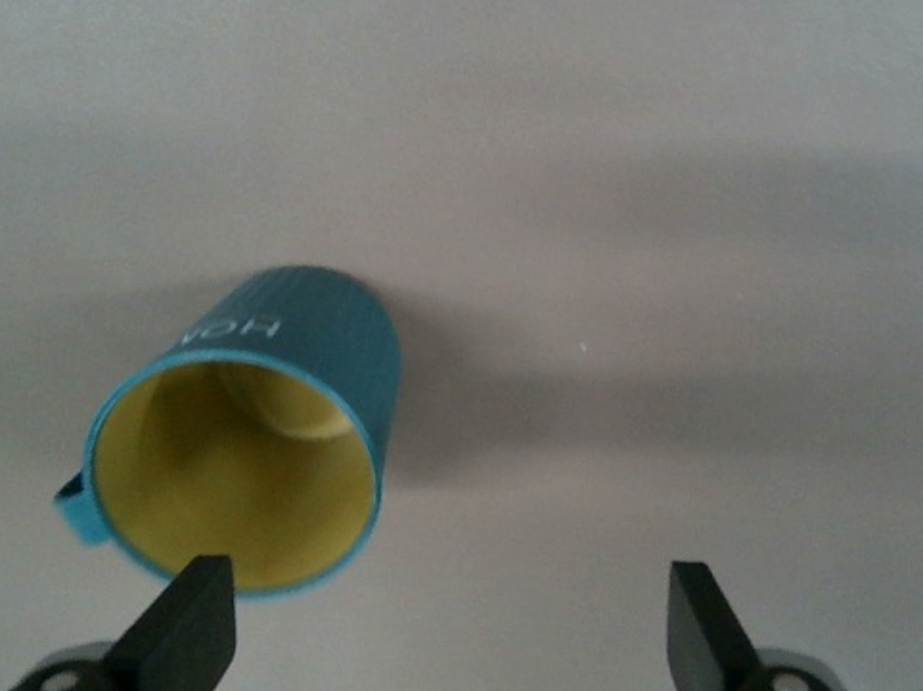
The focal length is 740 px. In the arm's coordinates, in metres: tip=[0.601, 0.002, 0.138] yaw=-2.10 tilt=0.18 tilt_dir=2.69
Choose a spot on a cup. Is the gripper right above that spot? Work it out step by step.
Cup: pixel (244, 448)
Going straight down, the gripper lands at: (470, 354)
Offset right in the picture ≈ -0.090 m
Offset up in the picture ≈ -0.032 m
Picture right, in the arm's axes = (cos(yaw), sin(yaw)) = (cos(-2.10), sin(-2.10)) = (-0.505, -0.863)
Picture up, in the arm's axes = (-sin(yaw), cos(yaw)) = (0.863, -0.505)
Move = offset right × picture right + offset up × picture up = -0.090 × (-0.505, -0.863) + (-0.032) × (0.863, -0.505) = (0.018, 0.094) m
Target = tip + move = (0.601, 0.002) + (0.018, 0.094) = (0.619, 0.096) m
Distance to move = √(0.018² + 0.094²) = 0.096 m
Lined up (within 0.02 m)? 0.096 ≥ 0.02, so no
